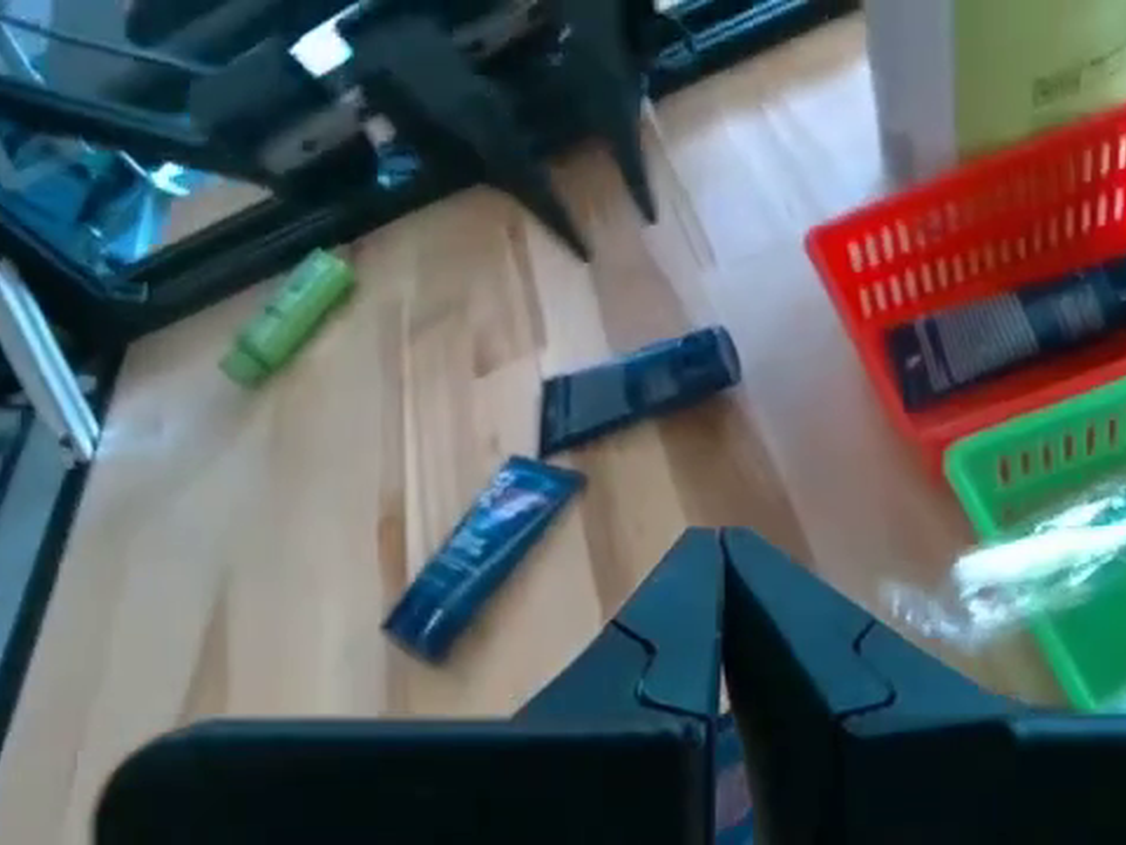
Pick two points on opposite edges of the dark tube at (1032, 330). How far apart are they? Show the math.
Actual size ≈ 3.1 cm
Opposite edges: (1017, 288), (1044, 361)
Size in pixels = √((1044 - 1017)² + (361 - 288)²) = 78 px
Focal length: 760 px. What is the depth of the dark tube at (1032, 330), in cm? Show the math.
Distance = focal length · actual size / size in pixels = 760 · 3.1 / 78 = 30.2 cm
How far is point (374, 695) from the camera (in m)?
0.318
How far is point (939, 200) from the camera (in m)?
0.305
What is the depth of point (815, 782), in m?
0.063
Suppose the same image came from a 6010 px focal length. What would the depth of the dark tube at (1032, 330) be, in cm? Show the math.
Distance = focal length · actual size / size in pixels = 6010 · 3.1 / 78 = 238.9 cm
